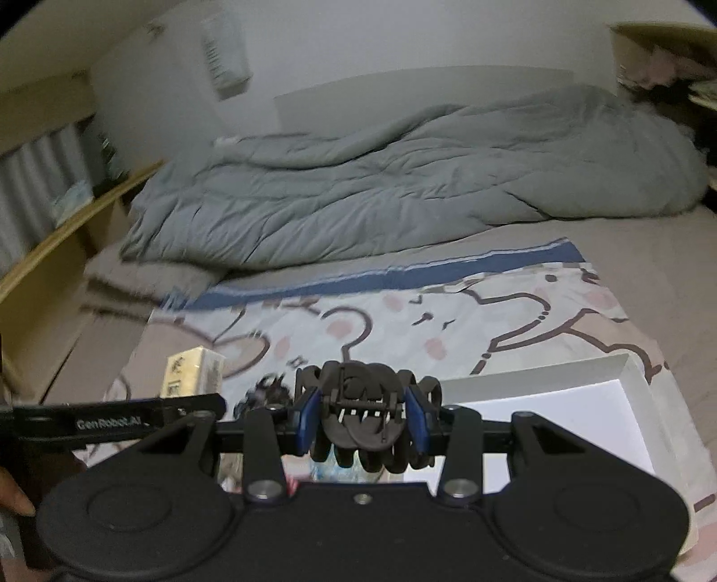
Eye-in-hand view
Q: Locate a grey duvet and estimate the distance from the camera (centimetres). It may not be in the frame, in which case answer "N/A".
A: (403, 193), 77.5 centimetres
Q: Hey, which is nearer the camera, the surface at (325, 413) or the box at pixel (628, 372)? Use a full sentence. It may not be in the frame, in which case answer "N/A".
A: From the camera's viewpoint, the closer of the surface at (325, 413) and the box at pixel (628, 372) is the surface at (325, 413).
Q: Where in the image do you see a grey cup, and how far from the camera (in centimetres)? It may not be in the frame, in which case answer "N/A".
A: N/A
